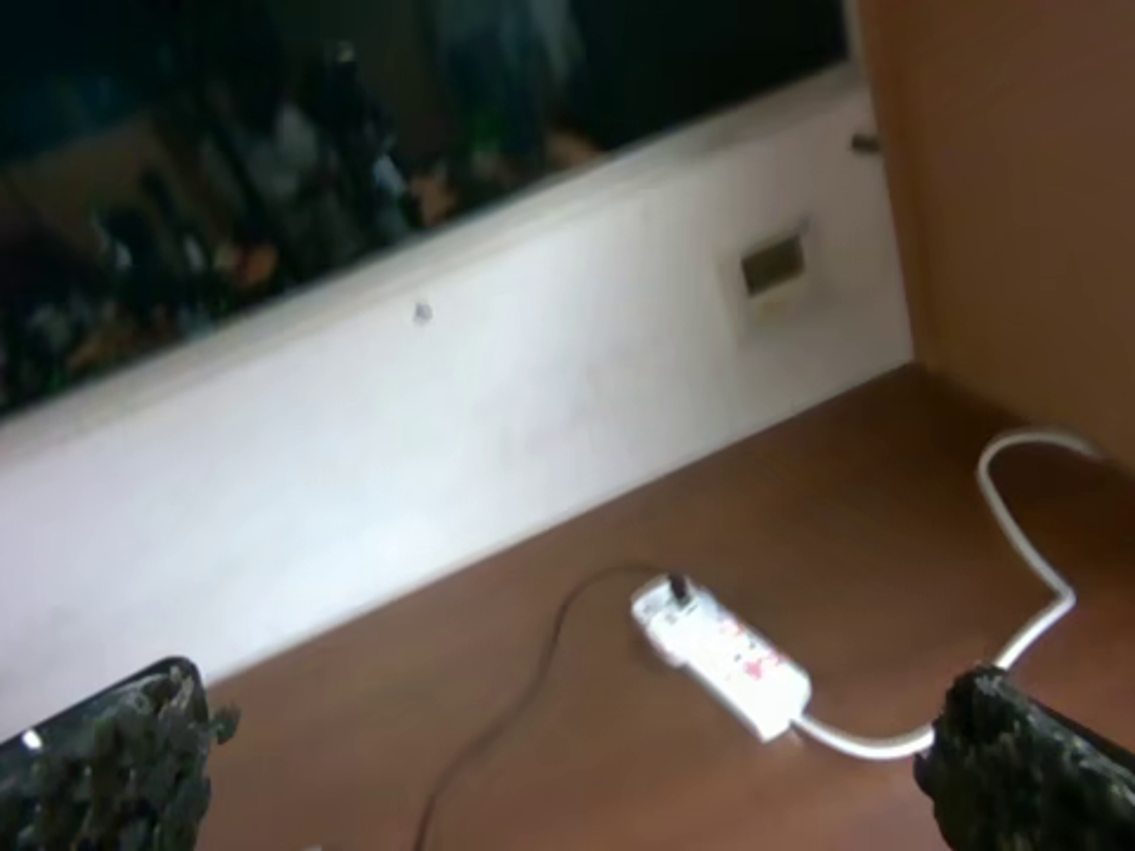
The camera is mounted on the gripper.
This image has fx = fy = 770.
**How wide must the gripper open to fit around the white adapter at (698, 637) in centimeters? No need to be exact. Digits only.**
7

